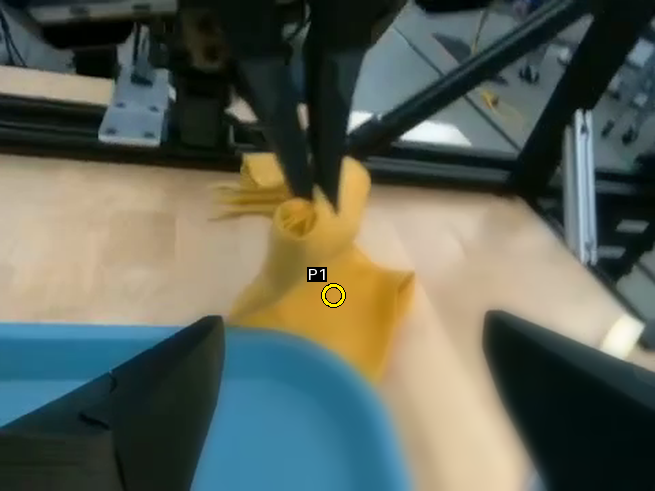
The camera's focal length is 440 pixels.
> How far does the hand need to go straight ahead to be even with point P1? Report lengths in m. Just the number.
0.163
